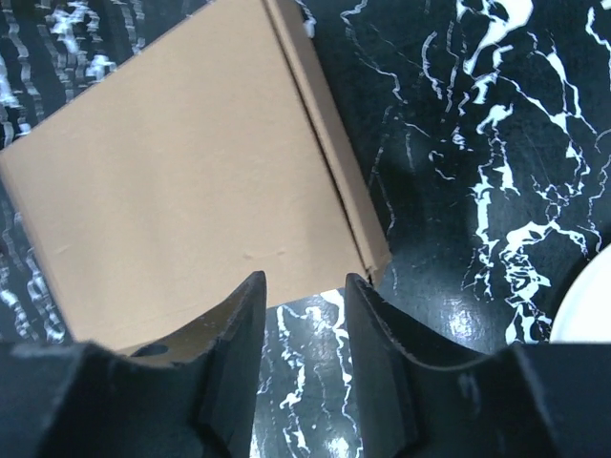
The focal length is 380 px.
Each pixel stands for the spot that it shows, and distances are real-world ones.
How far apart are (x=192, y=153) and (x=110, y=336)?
0.545 ft

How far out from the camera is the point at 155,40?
0.300 metres

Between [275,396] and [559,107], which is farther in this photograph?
[275,396]

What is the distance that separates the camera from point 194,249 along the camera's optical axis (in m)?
0.249

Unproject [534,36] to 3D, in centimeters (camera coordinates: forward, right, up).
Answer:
(21.5, 13.1, 11.4)

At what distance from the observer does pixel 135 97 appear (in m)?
0.243

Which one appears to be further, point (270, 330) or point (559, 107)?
point (270, 330)

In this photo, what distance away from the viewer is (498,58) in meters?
0.223

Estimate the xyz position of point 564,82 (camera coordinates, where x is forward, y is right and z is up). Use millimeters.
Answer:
(214, 148, 87)

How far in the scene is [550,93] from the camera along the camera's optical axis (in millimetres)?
217

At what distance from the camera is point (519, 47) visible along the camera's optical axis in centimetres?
21.8

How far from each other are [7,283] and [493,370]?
0.532 m

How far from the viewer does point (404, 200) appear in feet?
0.844

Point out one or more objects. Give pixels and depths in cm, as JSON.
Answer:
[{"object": "paper box", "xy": [181, 181], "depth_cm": 24.3}]

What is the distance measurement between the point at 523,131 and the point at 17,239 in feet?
1.599

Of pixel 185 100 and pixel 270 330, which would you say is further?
pixel 270 330

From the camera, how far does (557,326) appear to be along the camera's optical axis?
23.1 cm

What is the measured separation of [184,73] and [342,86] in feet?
0.340
